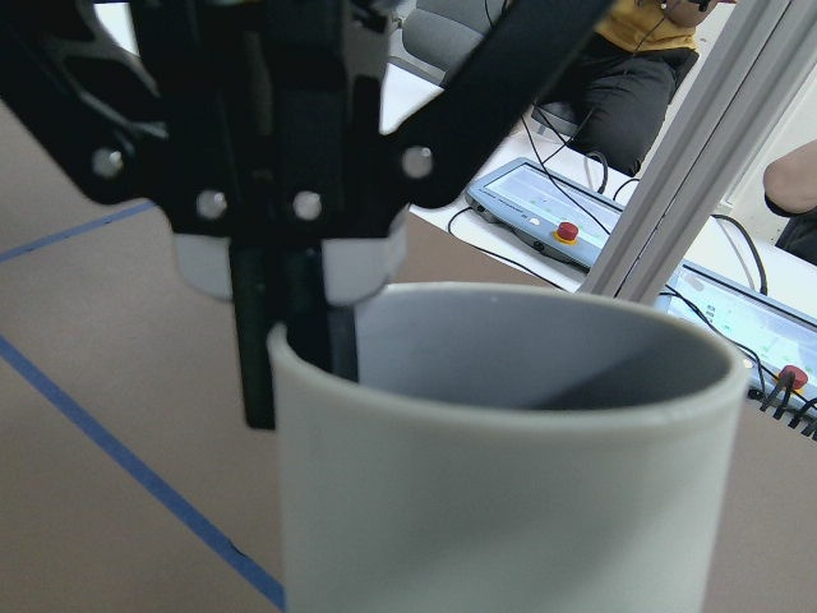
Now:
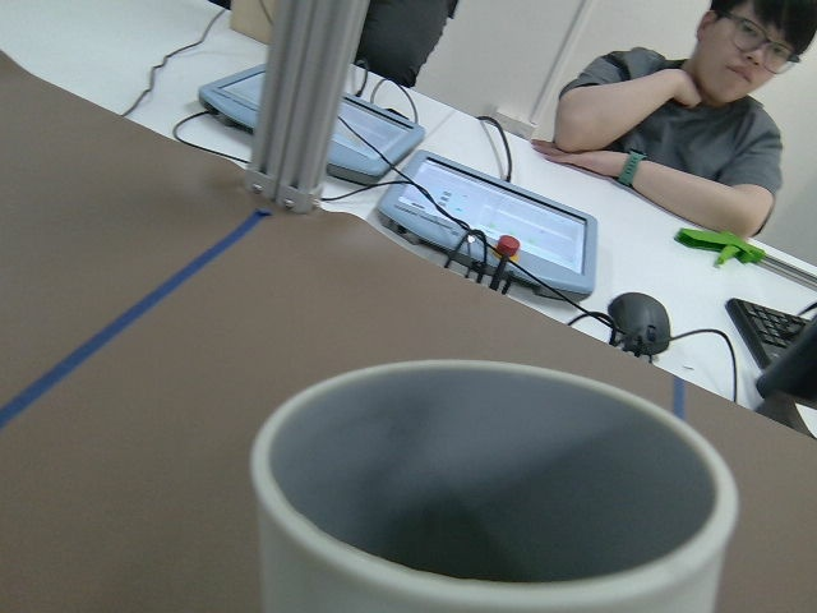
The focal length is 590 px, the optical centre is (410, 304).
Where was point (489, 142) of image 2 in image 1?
[729, 242]
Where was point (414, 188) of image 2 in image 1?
[680, 301]
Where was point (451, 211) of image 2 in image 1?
[720, 328]
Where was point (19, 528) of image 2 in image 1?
out of view
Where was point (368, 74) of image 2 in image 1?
[607, 170]
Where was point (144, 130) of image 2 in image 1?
[467, 247]
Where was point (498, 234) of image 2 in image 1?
[775, 360]
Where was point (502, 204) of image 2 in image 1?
[766, 322]
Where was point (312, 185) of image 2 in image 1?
hidden
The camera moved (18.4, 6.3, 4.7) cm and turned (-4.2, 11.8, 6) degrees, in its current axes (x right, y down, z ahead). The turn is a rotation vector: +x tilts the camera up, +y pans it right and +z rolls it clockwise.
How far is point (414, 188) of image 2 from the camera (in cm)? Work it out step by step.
Same point in image 1: (680, 301)
Lens distortion: small
Corrected for the turn = (680, 301) rotated by (4.2, -11.8, -6) degrees = (541, 239)
Shift in x = 541 - 414 = 127 px
Pixels from centre = 541 - 410 = 131 px
Depth = (focal length * move right - pixels from centre * move ahead) / shift = (590 * 18.4 - 131 * 4.7) / 127 = (10856 - 615.7) / 127 = 10240.3 / 127 = 80.6 cm
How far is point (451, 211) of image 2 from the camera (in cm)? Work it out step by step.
Same point in image 1: (720, 328)
Lens distortion: small
Corrected for the turn = (720, 328) rotated by (4.2, -11.8, -6) degrees = (577, 261)
Shift in x = 577 - 451 = 126 px
Pixels from centre = 577 - 410 = 167 px
Depth = (focal length * move right - pixels from centre * move ahead) / shift = (590 * 18.4 - 167 * 4.7) / 126 = (10856 - 784.9) / 126 = 10071.1 / 126 = 79.9 cm
